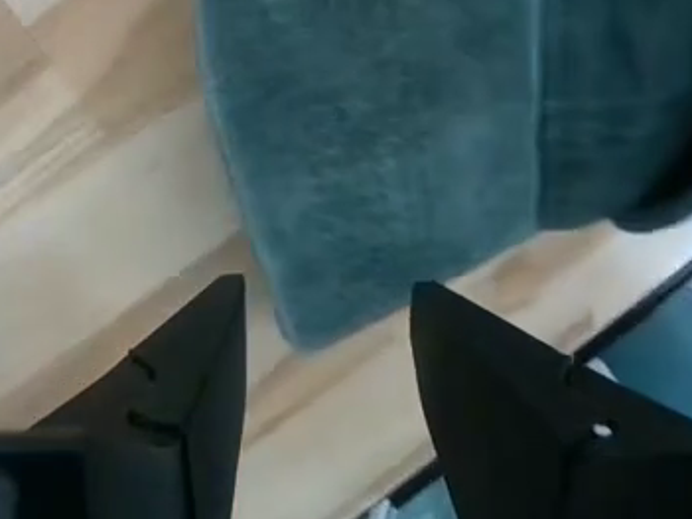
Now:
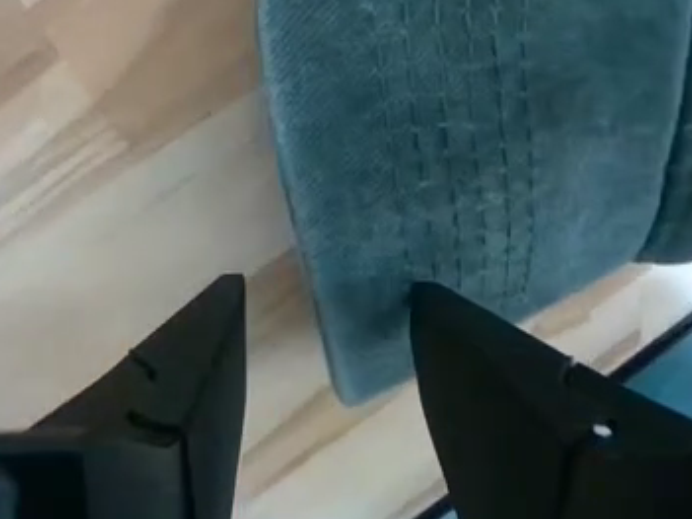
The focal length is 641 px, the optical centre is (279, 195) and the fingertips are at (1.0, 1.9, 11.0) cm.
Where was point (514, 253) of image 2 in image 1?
[415, 210]
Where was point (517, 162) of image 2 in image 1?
[408, 134]
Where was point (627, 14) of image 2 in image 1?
[485, 16]
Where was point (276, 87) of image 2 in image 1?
[213, 81]
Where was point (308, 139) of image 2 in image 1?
[233, 115]
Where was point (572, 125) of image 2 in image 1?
[451, 103]
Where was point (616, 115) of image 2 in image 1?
[486, 95]
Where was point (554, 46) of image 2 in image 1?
[428, 42]
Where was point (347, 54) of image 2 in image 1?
[265, 54]
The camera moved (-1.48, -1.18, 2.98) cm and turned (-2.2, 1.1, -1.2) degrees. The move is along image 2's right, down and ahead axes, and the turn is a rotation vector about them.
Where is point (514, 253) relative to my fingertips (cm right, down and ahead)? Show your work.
Same point in image 1: (415, 210)
Lens distortion: small
Without the rotation = (415, 210) rotated by (2.2, -1.1, 1.2) degrees = (402, 188)
Disparity in x = 402 - 514 = -112 px
Pixels from centre = 402 - 279 = 123 px
Depth = (focal length * move right - pixels from centre * move ahead) / disparity = (641 * (-1.48) - 123 * 2.98) / (-112) = (-948.68 - 366.54) / (-112) = -1315.22 / (-112) = 11.7 cm
Right of the camera = (x - centre x) * depth / focal length = (514 - 279) * 11.7 / 641 = 4.3 cm
Down from the camera = (y - centre y) * depth / focal length = (253 - 195) * 11.7 / 641 = 1.1 cm
From the fingertips = (right, down, depth) - fingertips = (4.3, 1.1, 11.7) - (1.0, 1.9, 11.0) = (3.3, -0.8, 0.7) cm
Between the fingers? maybe
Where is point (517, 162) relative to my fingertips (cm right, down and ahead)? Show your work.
Same point in image 1: (408, 134)
Lens distortion: small
Without the rotation = (408, 134) rotated by (2.2, -1.1, 1.2) degrees = (397, 112)
Disparity in x = 397 - 517 = -120 px
Pixels from centre = 397 - 279 = 118 px
Depth = (focal length * move right - pixels from centre * move ahead) / disparity = (641 * (-1.48) - 118 * 2.98) / (-120) = (-948.68 - 351.64) / (-120) = -1300.32 / (-120) = 10.8 cm
Right of the camera = (x - centre x) * depth / focal length = (517 - 279) * 10.8 / 641 = 4.0 cm
Down from the camera = (y - centre y) * depth / focal length = (162 - 195) * 10.8 / 641 = -0.6 cm
From the fingertips = (right, down, depth) - fingertips = (4.0, -0.6, 10.8) - (1.0, 1.9, 11.0) = (3.0, -2.5, -0.2) cm
Between the fingers? no
